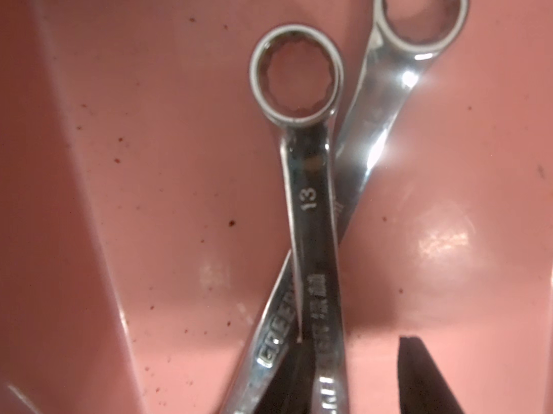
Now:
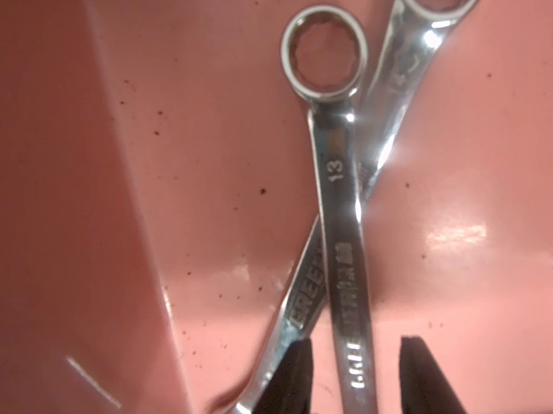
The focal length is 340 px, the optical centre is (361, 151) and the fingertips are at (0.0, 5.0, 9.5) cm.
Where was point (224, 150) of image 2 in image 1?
[190, 179]
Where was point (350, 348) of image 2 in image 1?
[323, 381]
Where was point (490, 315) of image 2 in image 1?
[468, 350]
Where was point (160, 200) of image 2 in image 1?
[120, 231]
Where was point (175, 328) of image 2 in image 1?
[137, 364]
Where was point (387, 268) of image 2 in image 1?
[362, 302]
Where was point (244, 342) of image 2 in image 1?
[211, 379]
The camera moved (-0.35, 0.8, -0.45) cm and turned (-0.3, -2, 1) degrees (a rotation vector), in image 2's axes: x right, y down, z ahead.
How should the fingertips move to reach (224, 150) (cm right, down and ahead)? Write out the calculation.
Match in image 1: (190, 179)
Lens distortion: small
Without the rotation = (190, 179) rotated by (0.3, 2, -1) degrees = (205, 180)
Disparity in y = 180 - 150 = 30 px
Pixels from centre = 180 - 151 = 29 px
Depth = (focal length * move down - pixels from centre * move ahead) / disparity = (340 * 0.8 - 29 * (-0.45)) / 30 = (272 - (-13.05)) / 30 = 285.05 / 30 = 9.5 cm
Right of the camera = (x - centre x) * depth / focal length = (224 - 361) * 9.5 / 340 = -3.8 cm
Down from the camera = (y - centre y) * depth / focal length = (150 - 151) * 9.5 / 340 = 0.0 cm
Offset = (right, down, depth) - fingertips = (-3.8, 0.0, 9.5) - (0.0, 5.0, 9.5) = (-3.8, -5.0, 0.0) cm
Would closing now pinch that exact spot? no
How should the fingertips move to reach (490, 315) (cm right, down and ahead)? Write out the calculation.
Match in image 1: (468, 350)
Lens distortion: small
Without the rotation = (468, 350) rotated by (0.3, 2, -1) degrees = (484, 348)
Disparity in y = 348 - 315 = 33 px
Pixels from centre = 348 - 151 = 197 px
Depth = (focal length * move down - pixels from centre * move ahead) / disparity = (340 * 0.8 - 197 * (-0.45)) / 33 = (272 - (-88.65)) / 33 = 360.65 / 33 = 10.9 cm
Right of the camera ≈ 4.1 cm
Down from the camera ≈ 4.9 cm
Offset = (right, down, depth) - fingertips = (4.1, 4.9, 10.9) - (0.0, 5.0, 9.5) = (4.1, -0.1, 1.4) cm
Would closing now pinch that exact spot? maybe
